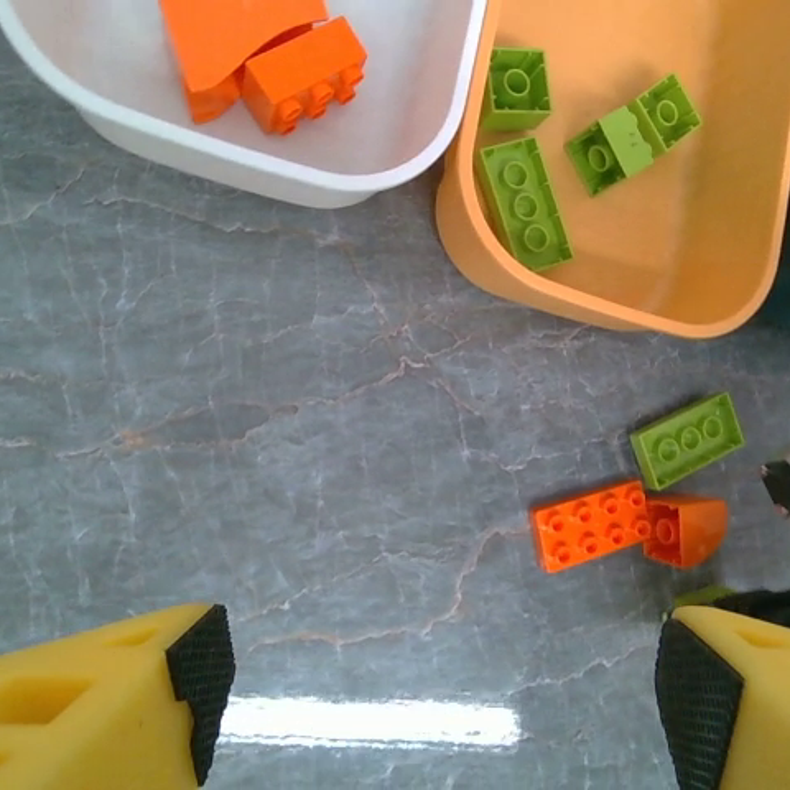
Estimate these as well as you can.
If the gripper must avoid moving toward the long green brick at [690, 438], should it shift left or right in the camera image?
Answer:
Left.
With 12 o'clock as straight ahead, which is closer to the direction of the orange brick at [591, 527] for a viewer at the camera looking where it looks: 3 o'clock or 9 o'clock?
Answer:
3 o'clock.
